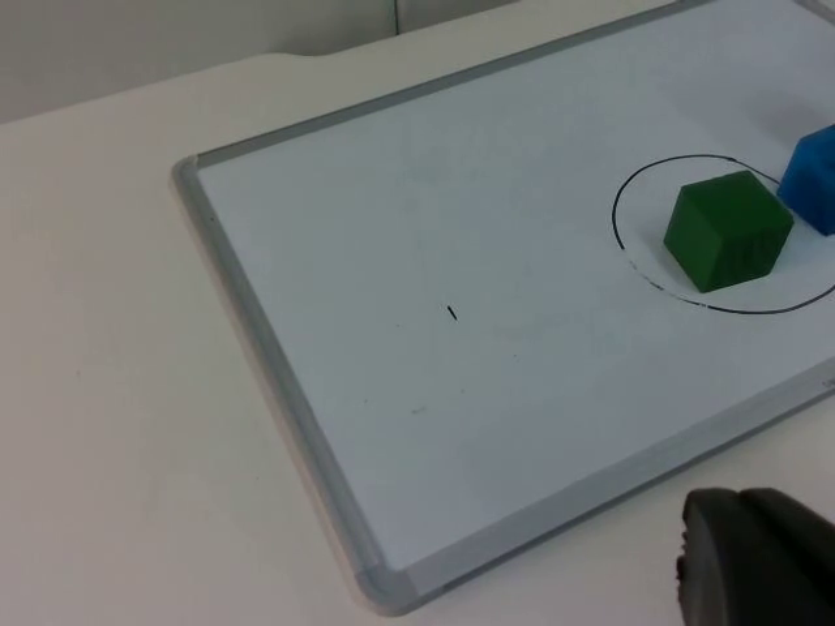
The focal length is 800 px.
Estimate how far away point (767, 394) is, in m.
0.46
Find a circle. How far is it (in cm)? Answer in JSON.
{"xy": [799, 283], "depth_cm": 51.3}
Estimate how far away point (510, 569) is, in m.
0.40
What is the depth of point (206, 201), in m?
0.59
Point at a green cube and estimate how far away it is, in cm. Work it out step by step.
Location: (728, 228)
Endpoints: (715, 179), (742, 281)
Size in the image = √((742 − 715)² + (281 − 179)²) = 106 px
True size ≈ 6.6 cm
Depth = focal length × true size / size in the image = 800 × 6.6 / 106 = 49.8 cm
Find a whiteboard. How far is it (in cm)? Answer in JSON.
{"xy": [483, 365], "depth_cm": 48.0}
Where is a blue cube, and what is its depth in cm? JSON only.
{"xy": [806, 188], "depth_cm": 52.4}
